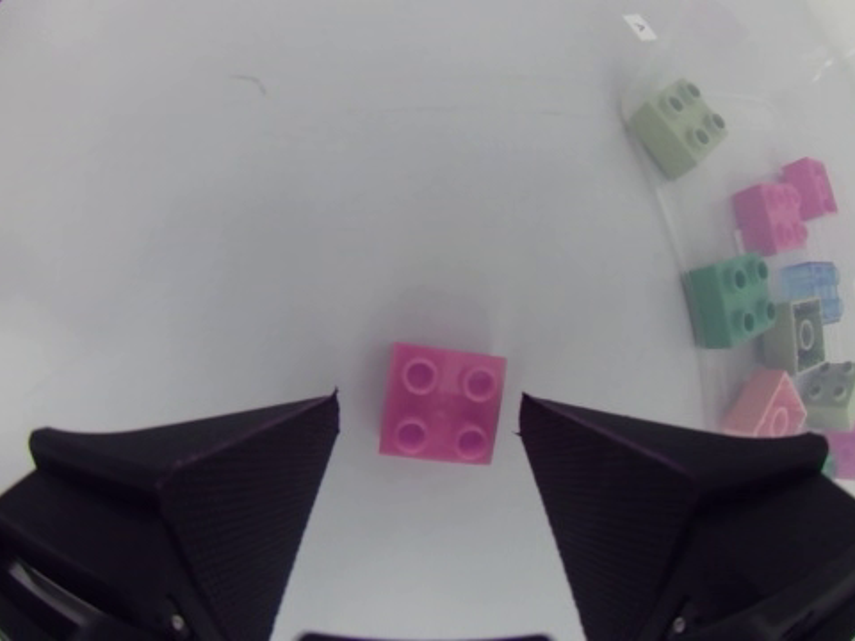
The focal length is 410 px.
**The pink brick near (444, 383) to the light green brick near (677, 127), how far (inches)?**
5 in.

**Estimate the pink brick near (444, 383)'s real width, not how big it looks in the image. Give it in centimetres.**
3 cm.

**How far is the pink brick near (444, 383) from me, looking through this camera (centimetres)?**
11 cm.

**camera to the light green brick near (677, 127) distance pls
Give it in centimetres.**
13 cm.

